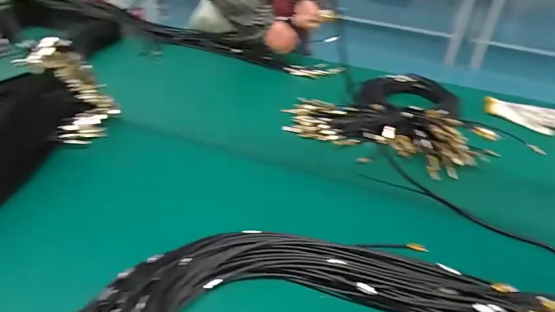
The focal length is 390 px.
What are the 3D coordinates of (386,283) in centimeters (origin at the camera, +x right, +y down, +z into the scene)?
(13.1, 15.5, 46.7)

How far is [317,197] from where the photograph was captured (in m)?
0.739

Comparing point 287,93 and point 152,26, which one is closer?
point 287,93

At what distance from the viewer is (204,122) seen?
724mm

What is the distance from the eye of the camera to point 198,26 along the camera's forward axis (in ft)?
4.194

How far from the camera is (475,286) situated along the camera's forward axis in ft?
1.521

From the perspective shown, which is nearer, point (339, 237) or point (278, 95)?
point (339, 237)

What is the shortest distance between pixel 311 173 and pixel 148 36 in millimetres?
832

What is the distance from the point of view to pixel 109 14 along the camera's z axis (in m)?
1.262

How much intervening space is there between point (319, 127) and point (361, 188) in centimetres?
15.8

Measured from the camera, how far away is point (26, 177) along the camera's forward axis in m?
0.606

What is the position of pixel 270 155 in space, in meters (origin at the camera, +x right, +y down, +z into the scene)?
(-0.013, -0.001, 0.752)

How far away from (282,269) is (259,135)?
1.111ft

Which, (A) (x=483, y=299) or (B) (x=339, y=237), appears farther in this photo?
(B) (x=339, y=237)

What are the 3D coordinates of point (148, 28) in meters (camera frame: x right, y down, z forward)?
(-0.433, -0.430, 1.304)

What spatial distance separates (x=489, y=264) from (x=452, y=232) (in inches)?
2.79

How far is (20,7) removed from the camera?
46.97 inches

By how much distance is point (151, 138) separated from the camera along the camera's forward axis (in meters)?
0.707

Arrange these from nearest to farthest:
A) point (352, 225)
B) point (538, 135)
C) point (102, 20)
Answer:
point (352, 225)
point (538, 135)
point (102, 20)

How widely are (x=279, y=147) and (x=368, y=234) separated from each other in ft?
0.774

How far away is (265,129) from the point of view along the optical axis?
782 mm

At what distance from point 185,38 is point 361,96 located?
652mm

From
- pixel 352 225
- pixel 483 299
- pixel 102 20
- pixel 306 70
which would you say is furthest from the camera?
pixel 102 20
